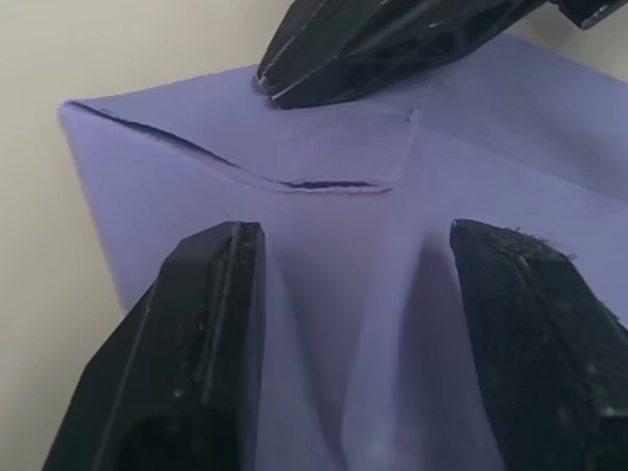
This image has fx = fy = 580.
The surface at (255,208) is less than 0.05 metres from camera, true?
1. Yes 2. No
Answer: 2
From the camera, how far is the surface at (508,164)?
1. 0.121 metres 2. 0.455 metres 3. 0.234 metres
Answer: 1
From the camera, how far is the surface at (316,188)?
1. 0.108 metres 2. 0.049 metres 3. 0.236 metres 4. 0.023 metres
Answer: 1
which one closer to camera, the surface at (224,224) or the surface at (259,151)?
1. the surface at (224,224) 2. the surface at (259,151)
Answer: 1
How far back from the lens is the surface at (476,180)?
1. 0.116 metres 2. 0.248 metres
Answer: 1
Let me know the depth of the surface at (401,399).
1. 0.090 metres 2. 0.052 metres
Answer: 1
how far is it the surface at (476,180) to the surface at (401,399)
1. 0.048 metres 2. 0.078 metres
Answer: 1
